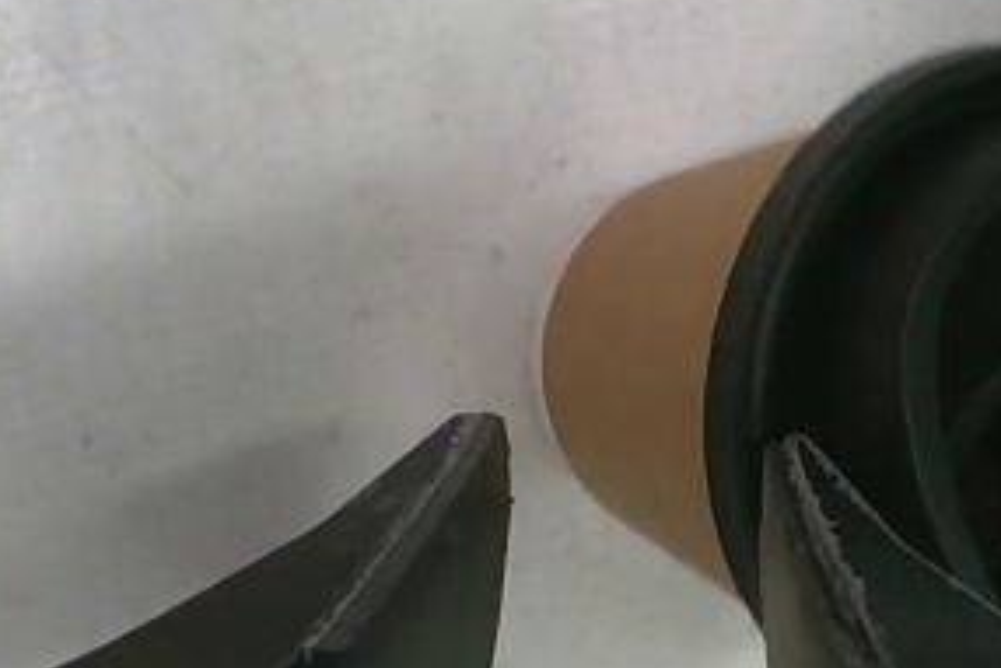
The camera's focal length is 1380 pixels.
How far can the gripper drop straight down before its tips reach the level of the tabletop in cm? 8.6
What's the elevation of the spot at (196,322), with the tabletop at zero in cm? 0.0
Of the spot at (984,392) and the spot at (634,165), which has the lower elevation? spot at (634,165)
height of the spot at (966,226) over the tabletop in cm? 10.4
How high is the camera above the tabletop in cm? 21.8
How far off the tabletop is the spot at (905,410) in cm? 10.6
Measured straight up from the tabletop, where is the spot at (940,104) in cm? 9.0
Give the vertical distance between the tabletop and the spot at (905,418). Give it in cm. 10.6
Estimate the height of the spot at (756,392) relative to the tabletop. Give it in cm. 9.1
